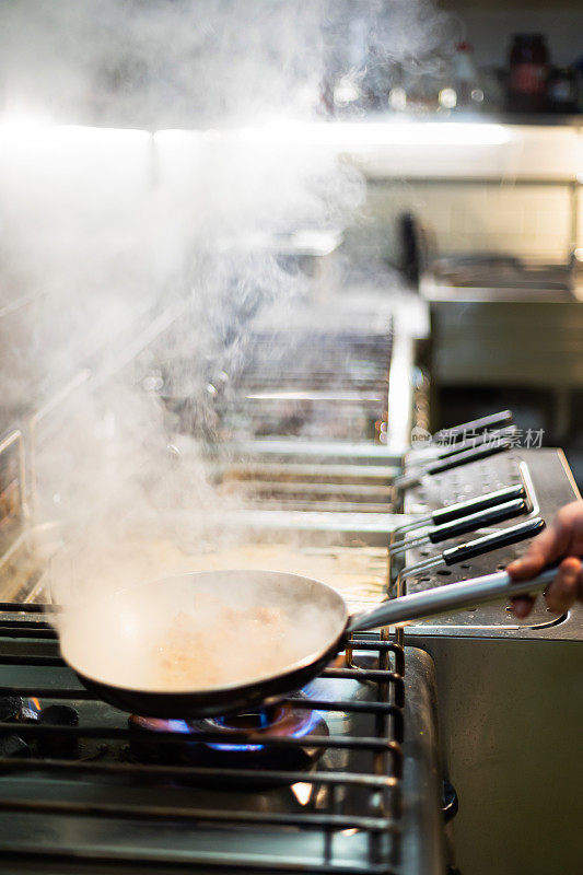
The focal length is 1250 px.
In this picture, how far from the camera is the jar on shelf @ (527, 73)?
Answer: 11.5 ft.
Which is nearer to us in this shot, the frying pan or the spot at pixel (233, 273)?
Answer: The frying pan.
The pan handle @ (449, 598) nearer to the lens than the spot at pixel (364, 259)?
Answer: Yep.
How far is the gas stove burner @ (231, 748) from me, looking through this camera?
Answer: 3.7 ft.
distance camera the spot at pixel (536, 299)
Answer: 11.4 ft.
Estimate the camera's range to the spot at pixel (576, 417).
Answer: 12.6 ft.
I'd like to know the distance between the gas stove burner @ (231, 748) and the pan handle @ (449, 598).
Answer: 0.8 ft.
